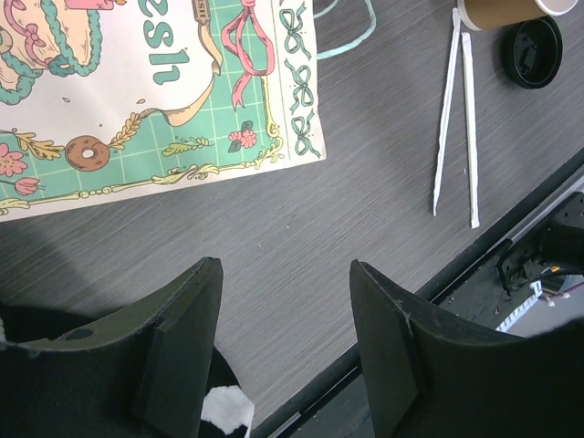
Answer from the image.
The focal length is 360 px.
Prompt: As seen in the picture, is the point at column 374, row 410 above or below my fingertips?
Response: The point at column 374, row 410 appears below the fingertips in the picture.

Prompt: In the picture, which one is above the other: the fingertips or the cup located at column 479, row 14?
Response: In the picture, the cup located at column 479, row 14 is above the fingertips.

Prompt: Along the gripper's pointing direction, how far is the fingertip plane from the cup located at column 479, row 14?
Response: Looking down the gripper's axis, the fingertips are behind the cup located at column 479, row 14 by 0.346m.

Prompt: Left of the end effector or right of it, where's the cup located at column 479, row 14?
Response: The side of the gripper that the cup located at column 479, row 14 is on is the right.

